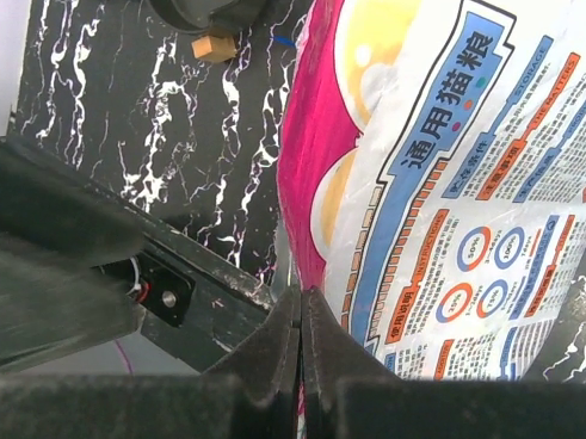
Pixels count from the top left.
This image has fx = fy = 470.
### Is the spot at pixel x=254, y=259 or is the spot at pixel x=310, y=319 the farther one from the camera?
When the spot at pixel x=254, y=259 and the spot at pixel x=310, y=319 are compared by camera distance, the farther is the spot at pixel x=254, y=259.

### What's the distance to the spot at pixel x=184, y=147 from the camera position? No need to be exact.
The camera sees the spot at pixel x=184, y=147 at a depth of 53 centimeters.

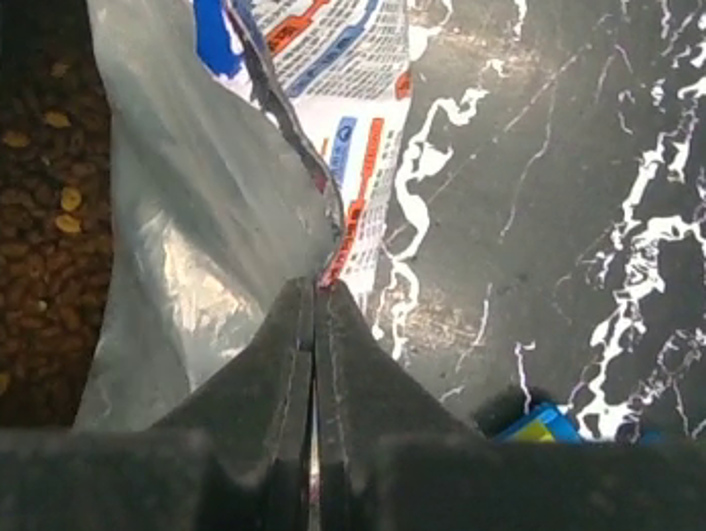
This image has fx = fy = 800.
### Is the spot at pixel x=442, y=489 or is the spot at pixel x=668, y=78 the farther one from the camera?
When the spot at pixel x=442, y=489 and the spot at pixel x=668, y=78 are compared by camera distance, the farther is the spot at pixel x=668, y=78.

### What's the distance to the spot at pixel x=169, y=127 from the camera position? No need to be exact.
The camera sees the spot at pixel x=169, y=127 at a depth of 14 centimeters.

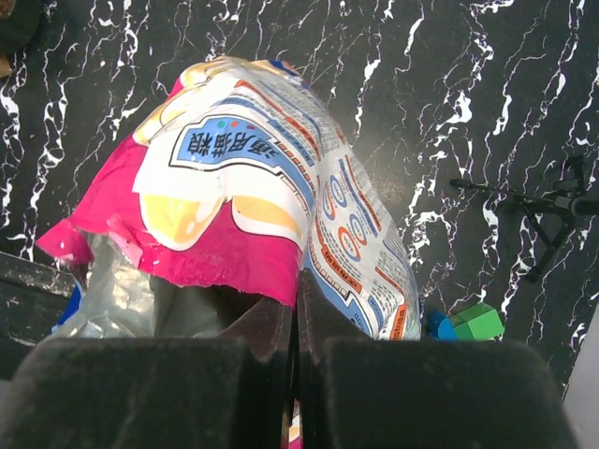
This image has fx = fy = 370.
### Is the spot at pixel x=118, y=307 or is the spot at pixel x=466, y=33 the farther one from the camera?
When the spot at pixel x=118, y=307 and the spot at pixel x=466, y=33 are compared by camera distance, the farther is the spot at pixel x=466, y=33.

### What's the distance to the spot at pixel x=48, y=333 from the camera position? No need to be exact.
The camera sees the spot at pixel x=48, y=333 at a depth of 46 centimeters.

